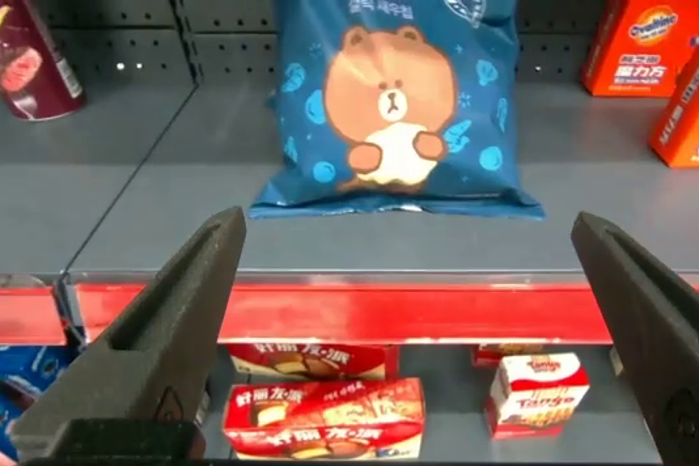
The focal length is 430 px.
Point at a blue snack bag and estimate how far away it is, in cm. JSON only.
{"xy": [393, 104], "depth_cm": 27.4}
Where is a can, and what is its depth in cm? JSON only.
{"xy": [9, 41], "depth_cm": 36.7}
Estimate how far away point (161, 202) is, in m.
0.329
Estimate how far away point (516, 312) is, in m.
0.286
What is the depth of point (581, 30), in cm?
46.1
